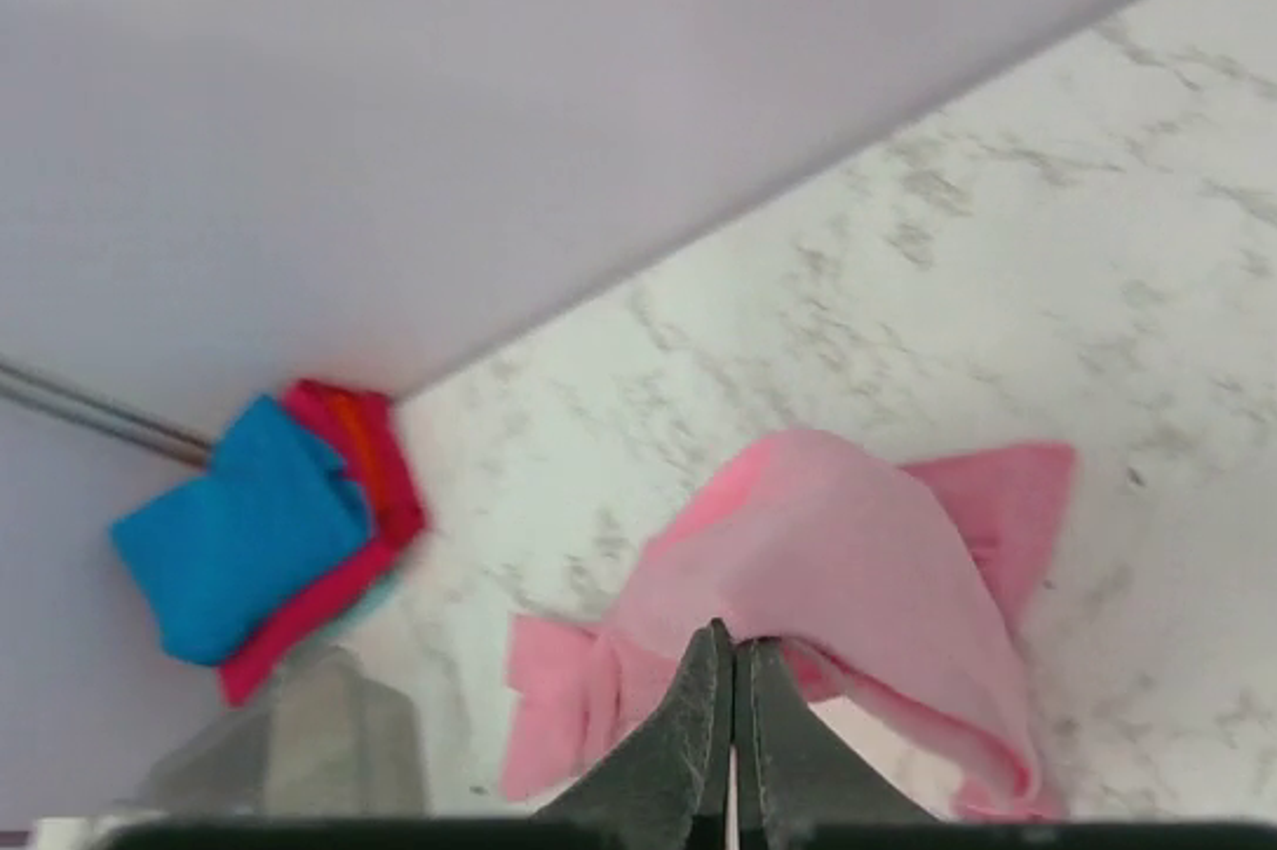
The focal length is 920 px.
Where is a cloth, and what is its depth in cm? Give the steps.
Location: (226, 545)
Opposite edges: (154, 607), (335, 450)
Apparent size = sqrt((335 - 154)^2 + (607 - 450)^2) = 240 px
Real size: about 21.6 cm
Distance from the camera = focal length * real size / apparent size = 920 * 21.6 / 240 = 82.8 cm
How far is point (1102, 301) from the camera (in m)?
0.58
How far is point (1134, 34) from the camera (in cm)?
63.3
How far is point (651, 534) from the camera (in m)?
0.72
